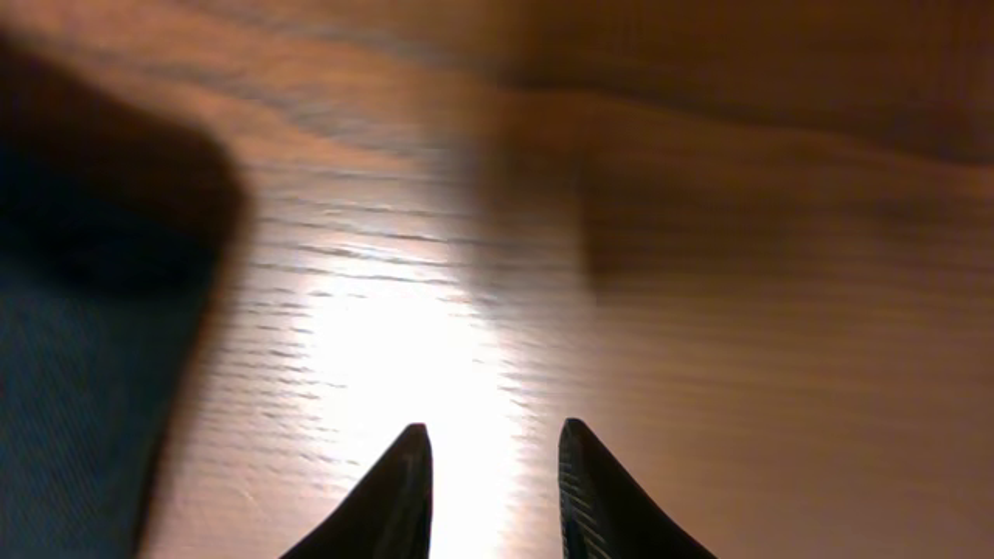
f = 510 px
| depth of the navy garment at (104, 274) | 12.2cm |
| sideways move to the navy garment at (104, 274) | left by 9.5cm |
| Up or down in image to aim the jaws at the navy garment at (104, 274) | up |
